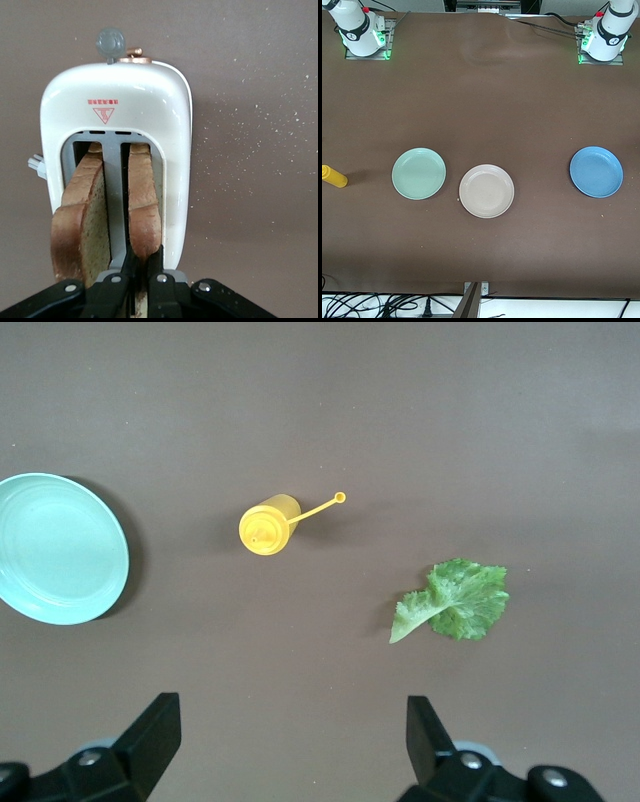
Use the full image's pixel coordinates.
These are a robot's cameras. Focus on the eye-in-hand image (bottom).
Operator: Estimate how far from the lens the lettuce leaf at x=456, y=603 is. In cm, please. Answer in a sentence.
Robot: The lettuce leaf at x=456, y=603 sits about 49.9 centimetres away.
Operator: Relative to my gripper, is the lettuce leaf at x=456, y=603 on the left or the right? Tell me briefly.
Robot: Right, that's it.
